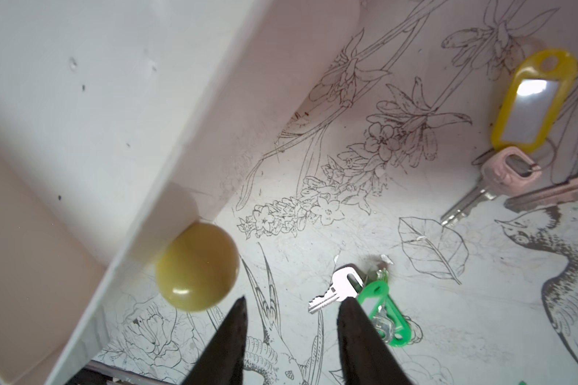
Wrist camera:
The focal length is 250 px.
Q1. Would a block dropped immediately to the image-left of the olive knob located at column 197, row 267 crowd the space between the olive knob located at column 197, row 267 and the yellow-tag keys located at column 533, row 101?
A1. No.

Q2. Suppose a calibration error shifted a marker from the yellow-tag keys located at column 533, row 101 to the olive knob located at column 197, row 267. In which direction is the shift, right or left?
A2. Left.

